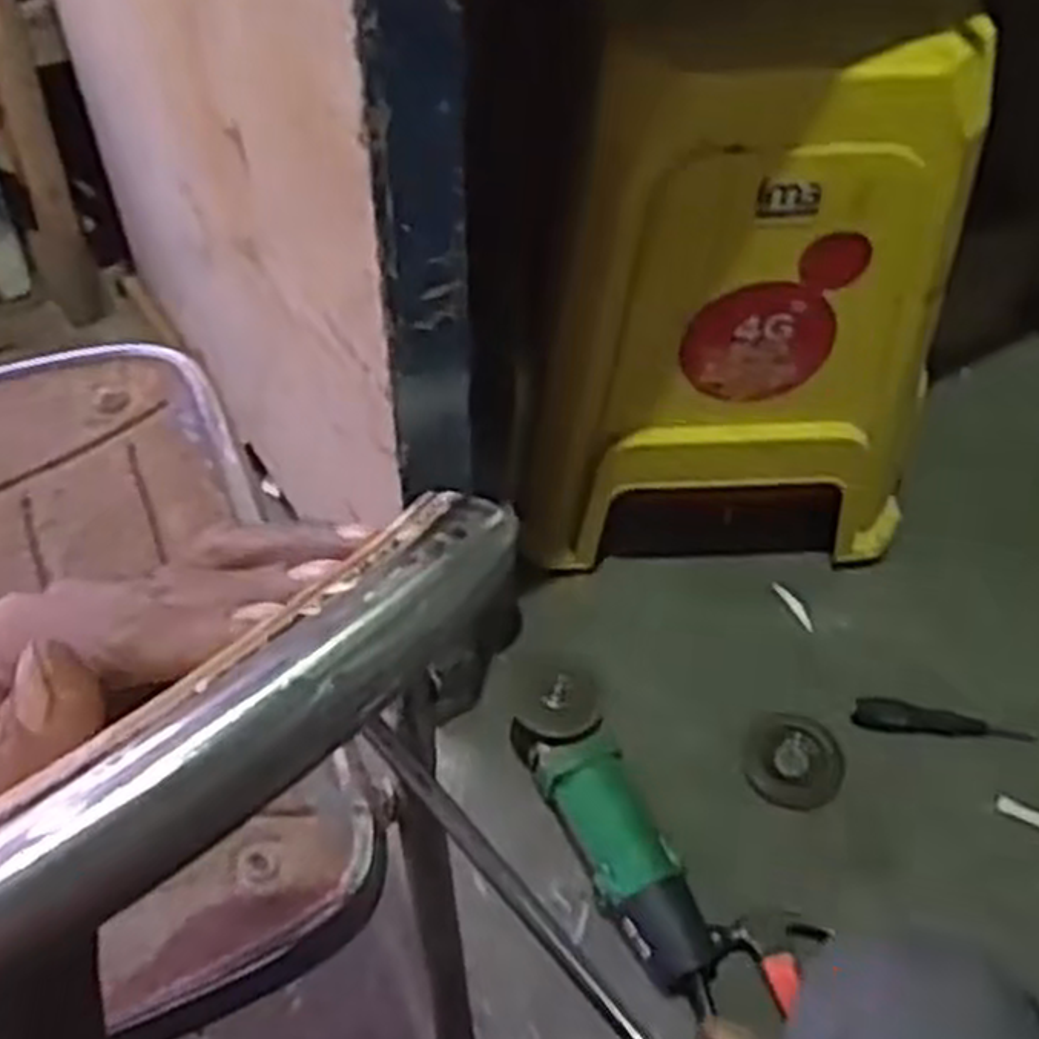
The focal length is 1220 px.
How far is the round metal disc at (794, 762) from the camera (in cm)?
100.7
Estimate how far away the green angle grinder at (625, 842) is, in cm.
95.2
